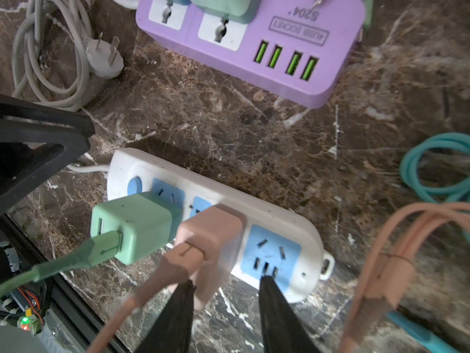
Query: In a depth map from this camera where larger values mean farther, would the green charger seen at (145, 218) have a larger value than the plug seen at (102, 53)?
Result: No.
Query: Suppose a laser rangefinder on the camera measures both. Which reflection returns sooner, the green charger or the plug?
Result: The green charger.
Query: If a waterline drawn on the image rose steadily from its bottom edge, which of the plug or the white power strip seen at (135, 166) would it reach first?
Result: The white power strip.
